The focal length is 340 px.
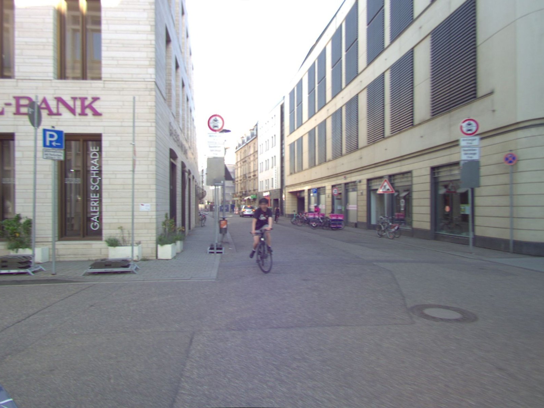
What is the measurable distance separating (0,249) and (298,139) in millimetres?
36180

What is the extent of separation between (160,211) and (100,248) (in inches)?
77.1

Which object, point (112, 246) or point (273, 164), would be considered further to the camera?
point (273, 164)

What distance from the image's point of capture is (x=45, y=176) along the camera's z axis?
29.8 ft

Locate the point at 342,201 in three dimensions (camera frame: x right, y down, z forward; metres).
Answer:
(6.29, -0.26, 30.93)

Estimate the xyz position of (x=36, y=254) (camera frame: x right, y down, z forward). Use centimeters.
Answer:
(-621, 129, 854)

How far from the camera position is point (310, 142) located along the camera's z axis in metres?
37.5

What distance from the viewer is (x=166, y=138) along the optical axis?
1136 centimetres

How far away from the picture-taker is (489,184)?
43.5 feet

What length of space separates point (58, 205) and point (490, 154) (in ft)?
48.7

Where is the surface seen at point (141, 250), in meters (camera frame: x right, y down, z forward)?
(-3.70, 1.29, 9.38)

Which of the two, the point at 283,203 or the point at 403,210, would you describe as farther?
the point at 283,203

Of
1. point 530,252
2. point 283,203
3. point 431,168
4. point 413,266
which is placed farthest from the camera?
point 283,203

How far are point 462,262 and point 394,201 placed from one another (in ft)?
37.7

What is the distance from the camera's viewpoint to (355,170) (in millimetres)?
26087

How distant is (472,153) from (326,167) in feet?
68.4

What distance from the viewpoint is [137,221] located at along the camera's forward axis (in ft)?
30.9

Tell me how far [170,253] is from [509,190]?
1152cm

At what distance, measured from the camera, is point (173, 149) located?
12.9m

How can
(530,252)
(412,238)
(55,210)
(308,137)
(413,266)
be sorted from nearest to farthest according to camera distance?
(413,266) → (55,210) → (530,252) → (412,238) → (308,137)

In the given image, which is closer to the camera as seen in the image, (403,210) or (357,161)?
(403,210)

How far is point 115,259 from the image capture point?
8.93 metres

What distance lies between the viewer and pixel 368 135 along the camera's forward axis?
79.1ft
